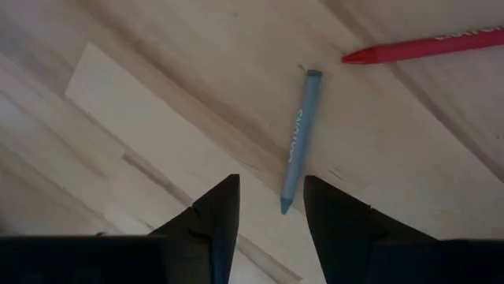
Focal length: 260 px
**Would the grey pen at [307, 111] have to move rightward in the image to sit directly above or below the red crayon at [485, 38]?**
Yes.

**Suppose a haze effect is added that grows stronger toward the top of the picture; which of the grey pen at [307, 111] or the red crayon at [485, 38] looks hazier?**
The red crayon.

**After turning the picture upside down, would the grey pen at [307, 111] end up nearer the top edge than the red crayon at [485, 38]?**
Yes.

**If a scanner bar swept this photo starting at its right side, which would it pass over later, the grey pen at [307, 111] or the red crayon at [485, 38]?**
The grey pen.

